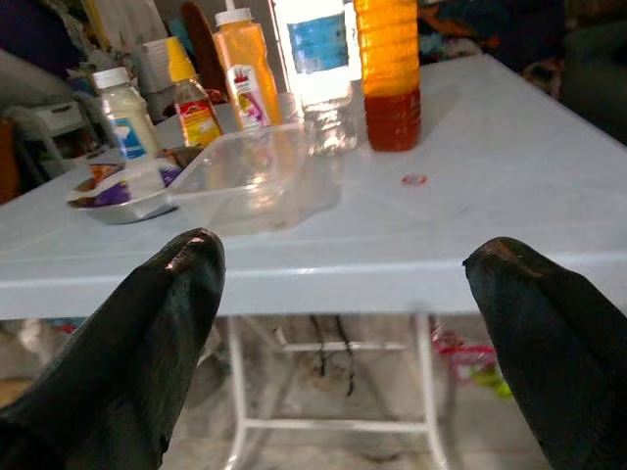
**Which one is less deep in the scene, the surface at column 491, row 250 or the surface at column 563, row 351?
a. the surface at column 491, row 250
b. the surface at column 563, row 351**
b

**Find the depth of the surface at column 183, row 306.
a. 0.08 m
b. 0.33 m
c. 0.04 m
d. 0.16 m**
a

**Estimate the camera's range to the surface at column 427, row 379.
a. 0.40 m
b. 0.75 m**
b

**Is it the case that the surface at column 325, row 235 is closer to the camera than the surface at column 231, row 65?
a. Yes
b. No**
a

